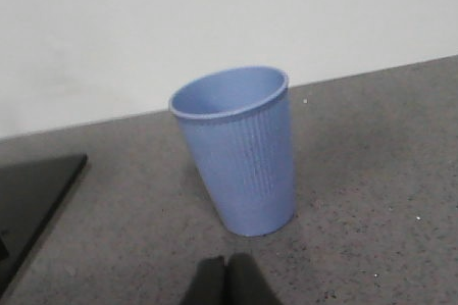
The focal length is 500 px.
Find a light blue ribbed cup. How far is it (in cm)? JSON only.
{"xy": [244, 147], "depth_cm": 30.8}
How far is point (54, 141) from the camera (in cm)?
60.2
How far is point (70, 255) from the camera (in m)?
0.393
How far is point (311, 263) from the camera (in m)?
0.324
